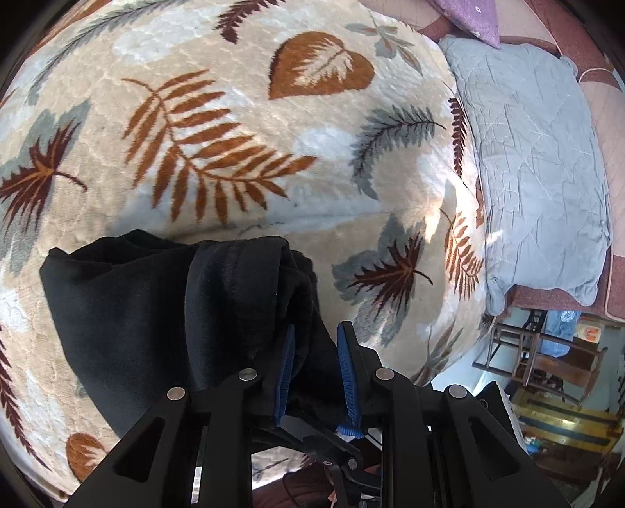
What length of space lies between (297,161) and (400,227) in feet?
0.491

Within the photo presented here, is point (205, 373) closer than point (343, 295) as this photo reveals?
Yes

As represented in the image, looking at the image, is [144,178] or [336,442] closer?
[336,442]

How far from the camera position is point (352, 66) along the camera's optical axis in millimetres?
230

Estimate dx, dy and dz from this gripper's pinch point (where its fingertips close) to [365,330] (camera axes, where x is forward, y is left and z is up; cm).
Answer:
(13.4, -5.7, -3.7)

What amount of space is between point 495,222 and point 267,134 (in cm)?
44.6

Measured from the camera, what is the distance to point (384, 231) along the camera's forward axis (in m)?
0.269

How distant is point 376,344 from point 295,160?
22.2 cm

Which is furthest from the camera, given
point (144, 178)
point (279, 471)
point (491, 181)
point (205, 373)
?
point (491, 181)

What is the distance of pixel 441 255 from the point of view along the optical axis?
32.5 centimetres

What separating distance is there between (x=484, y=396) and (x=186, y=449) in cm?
18.5

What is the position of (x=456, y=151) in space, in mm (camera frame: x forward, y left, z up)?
(347, -257, 213)

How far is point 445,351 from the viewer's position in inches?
14.01

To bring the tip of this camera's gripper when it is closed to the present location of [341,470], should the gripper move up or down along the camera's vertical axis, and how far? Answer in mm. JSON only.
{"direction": "down", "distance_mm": 82}

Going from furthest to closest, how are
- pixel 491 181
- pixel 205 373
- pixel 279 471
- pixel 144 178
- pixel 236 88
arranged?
1. pixel 491 181
2. pixel 279 471
3. pixel 236 88
4. pixel 144 178
5. pixel 205 373

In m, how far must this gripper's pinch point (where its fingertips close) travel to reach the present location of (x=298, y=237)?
0.108

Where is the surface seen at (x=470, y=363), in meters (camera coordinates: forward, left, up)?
(1.410, -1.144, -0.707)

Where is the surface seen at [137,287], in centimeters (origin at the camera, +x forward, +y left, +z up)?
(11.6, 10.8, -1.2)

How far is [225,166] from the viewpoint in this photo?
18.0 cm

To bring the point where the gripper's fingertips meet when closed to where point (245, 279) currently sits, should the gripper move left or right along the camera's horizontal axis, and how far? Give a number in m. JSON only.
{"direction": "left", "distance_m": 0.034}

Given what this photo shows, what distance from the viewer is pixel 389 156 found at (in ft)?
0.873

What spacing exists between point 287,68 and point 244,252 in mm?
219

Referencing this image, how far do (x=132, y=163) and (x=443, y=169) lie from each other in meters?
0.405

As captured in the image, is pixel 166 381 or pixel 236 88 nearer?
pixel 166 381

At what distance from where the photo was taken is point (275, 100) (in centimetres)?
19.3

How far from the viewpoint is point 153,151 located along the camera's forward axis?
14.7 centimetres

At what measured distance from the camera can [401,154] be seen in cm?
27.6
